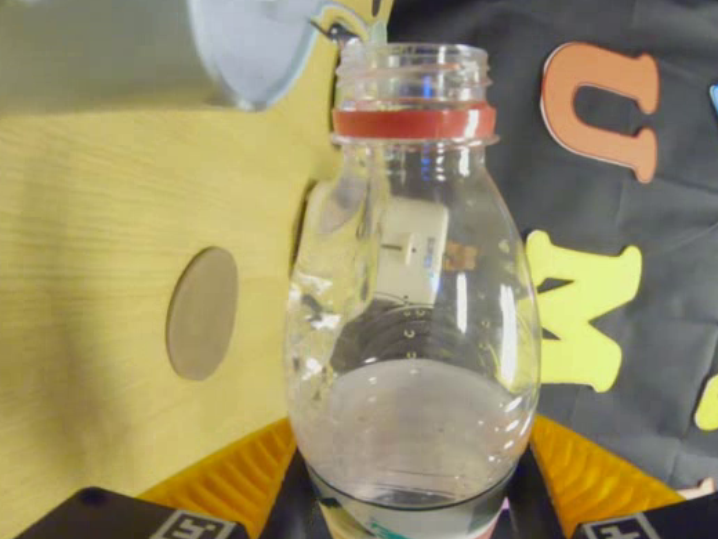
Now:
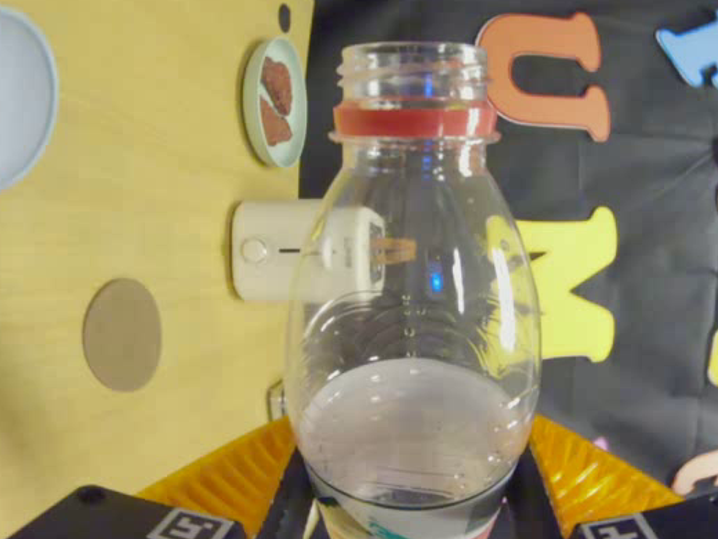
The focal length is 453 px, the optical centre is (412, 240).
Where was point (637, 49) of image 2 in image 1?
[691, 99]
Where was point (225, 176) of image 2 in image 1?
[308, 157]
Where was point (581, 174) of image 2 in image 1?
[620, 212]
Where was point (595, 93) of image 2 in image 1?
[647, 135]
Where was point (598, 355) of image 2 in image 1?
[601, 386]
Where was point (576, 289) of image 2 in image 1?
[594, 321]
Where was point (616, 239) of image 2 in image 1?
[639, 279]
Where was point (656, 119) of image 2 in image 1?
[696, 170]
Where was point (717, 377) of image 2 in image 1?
[701, 421]
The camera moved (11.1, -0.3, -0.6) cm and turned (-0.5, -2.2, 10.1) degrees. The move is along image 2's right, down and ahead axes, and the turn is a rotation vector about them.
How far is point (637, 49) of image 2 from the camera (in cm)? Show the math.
Match in image 1: (691, 99)
Lens distortion: too large to triangulate
Depth ~ 92.1 cm
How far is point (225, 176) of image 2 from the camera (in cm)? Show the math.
Match in image 1: (308, 157)
Lens distortion: too large to triangulate
Depth ~ 52.3 cm
